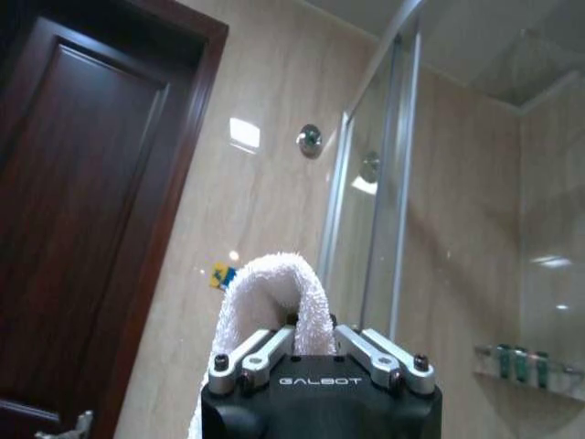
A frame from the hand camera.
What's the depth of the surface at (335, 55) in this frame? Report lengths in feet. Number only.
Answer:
4.2
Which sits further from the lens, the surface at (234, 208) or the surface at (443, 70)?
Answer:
surface at (443, 70)
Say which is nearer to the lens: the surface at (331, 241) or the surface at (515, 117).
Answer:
surface at (331, 241)
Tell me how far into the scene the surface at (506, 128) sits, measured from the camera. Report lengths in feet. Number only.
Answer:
4.7
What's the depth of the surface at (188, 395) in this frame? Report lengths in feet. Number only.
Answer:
3.0
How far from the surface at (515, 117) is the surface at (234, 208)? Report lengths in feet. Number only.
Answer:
4.7
